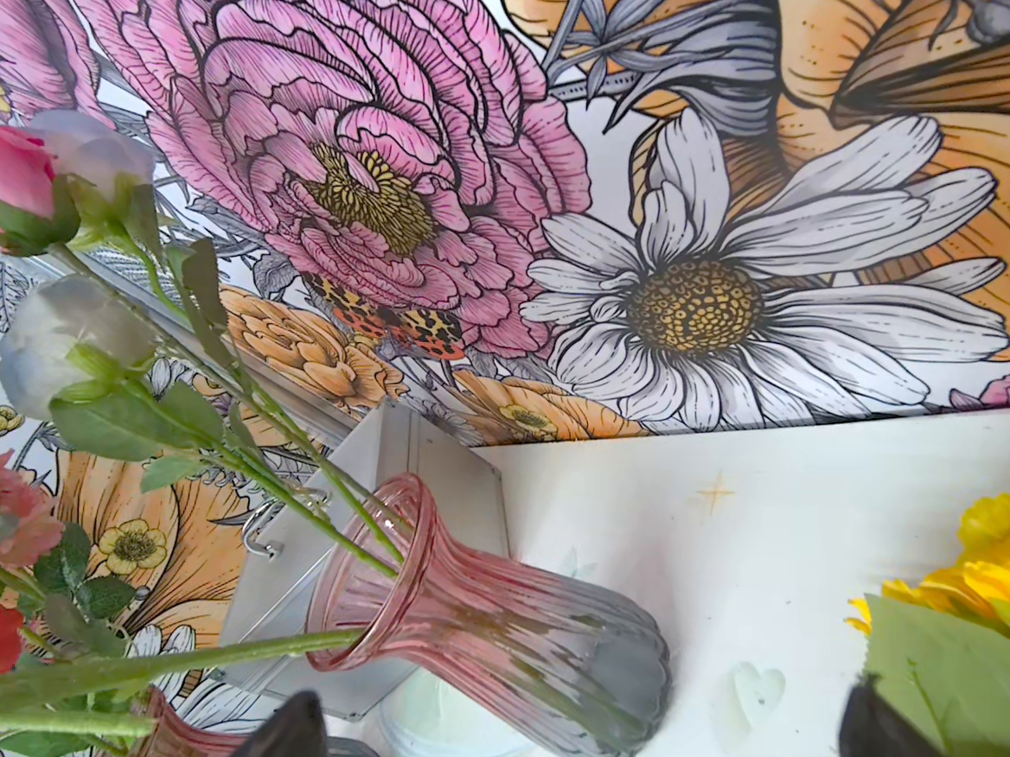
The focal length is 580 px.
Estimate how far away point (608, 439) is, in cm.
57.4
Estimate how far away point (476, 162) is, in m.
0.332
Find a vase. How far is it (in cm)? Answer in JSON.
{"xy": [546, 647], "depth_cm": 33.3}
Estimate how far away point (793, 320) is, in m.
0.352
